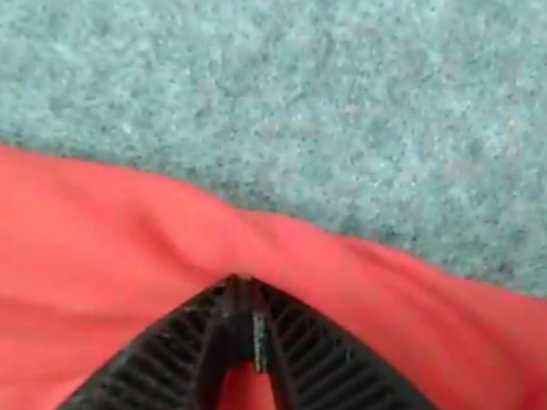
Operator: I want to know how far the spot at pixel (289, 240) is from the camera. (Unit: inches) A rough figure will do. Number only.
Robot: 5
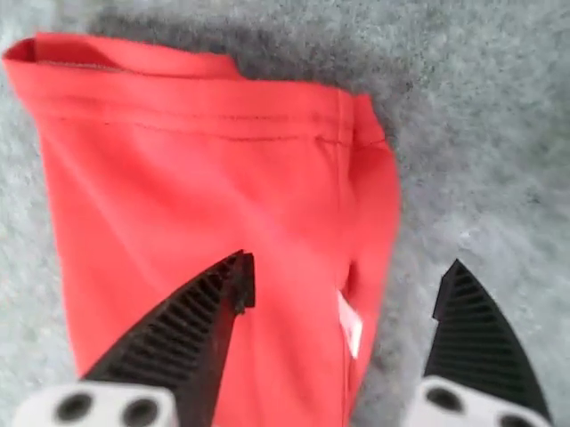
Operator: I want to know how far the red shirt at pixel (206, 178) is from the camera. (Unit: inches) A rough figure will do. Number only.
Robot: 7
